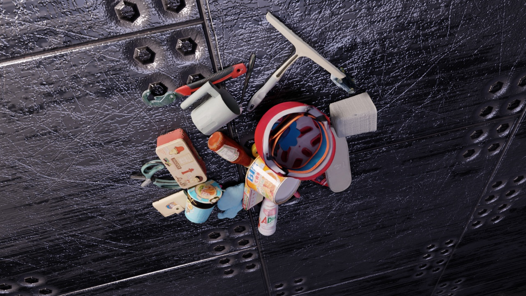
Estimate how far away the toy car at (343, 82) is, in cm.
102.4
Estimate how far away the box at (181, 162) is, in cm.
108.1
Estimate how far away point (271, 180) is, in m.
1.091
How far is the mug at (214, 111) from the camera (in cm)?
96.9
